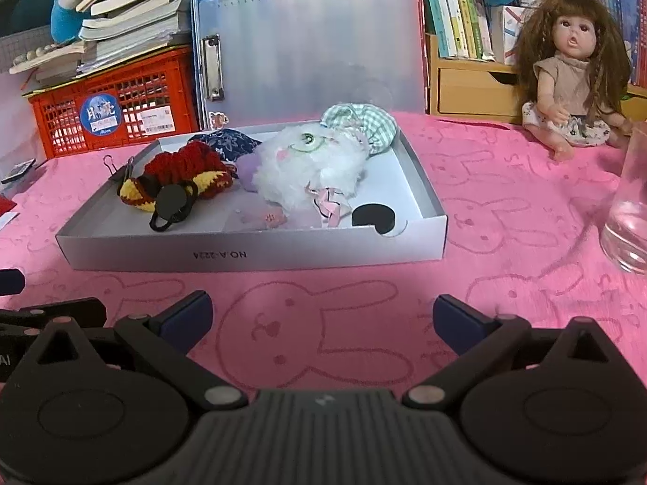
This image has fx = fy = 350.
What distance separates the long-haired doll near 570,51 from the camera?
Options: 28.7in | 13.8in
13.8in
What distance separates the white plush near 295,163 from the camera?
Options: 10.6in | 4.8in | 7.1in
10.6in
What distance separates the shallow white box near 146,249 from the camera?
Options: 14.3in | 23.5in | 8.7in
8.7in
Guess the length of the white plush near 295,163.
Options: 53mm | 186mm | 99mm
99mm
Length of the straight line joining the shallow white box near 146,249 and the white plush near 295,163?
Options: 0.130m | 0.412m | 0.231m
0.130m
